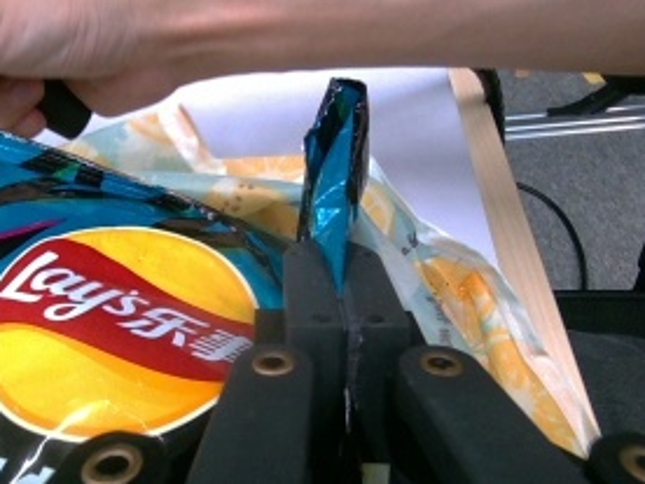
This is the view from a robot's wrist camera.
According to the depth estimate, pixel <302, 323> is 8 cm from the camera.
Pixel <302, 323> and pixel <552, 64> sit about 21 cm from each other.
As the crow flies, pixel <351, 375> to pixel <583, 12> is 20 cm.
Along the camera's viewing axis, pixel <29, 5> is 16 cm out.
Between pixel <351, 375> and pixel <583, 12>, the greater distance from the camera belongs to pixel <583, 12>.
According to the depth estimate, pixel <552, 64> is 24 cm from the camera.
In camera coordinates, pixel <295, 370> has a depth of 7 cm.
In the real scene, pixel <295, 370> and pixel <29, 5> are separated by 16 cm, point to point.
